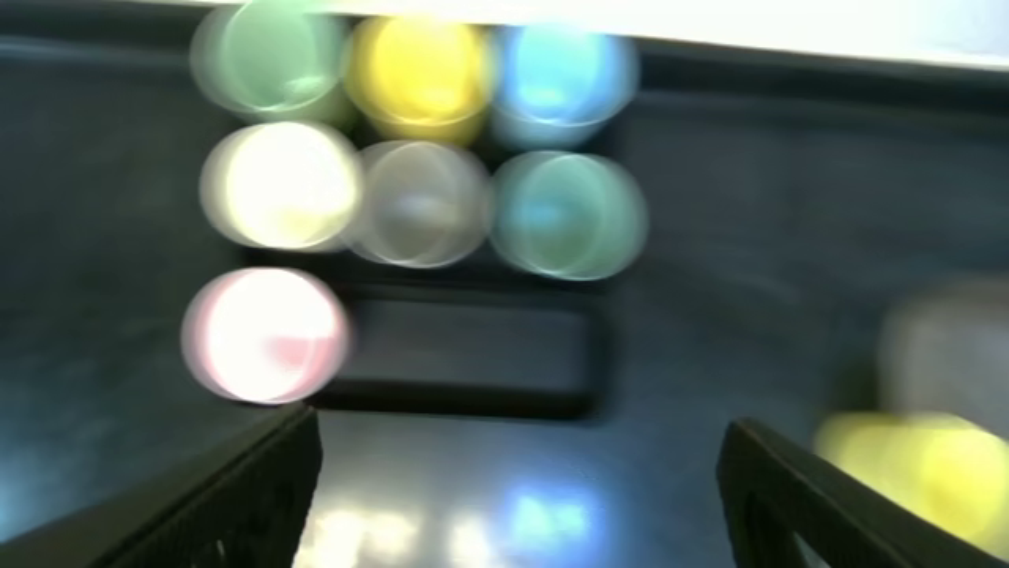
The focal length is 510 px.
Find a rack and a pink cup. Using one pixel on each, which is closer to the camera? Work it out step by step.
Rack: pixel (475, 355), depth: about 37.9 cm
Pink cup: pixel (264, 335), depth: about 28.7 cm
Comparison: 28.7 < 37.9
Closer to the camera: pink cup
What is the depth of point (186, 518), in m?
0.062
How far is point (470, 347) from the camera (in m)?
0.379
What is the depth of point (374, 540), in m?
0.358
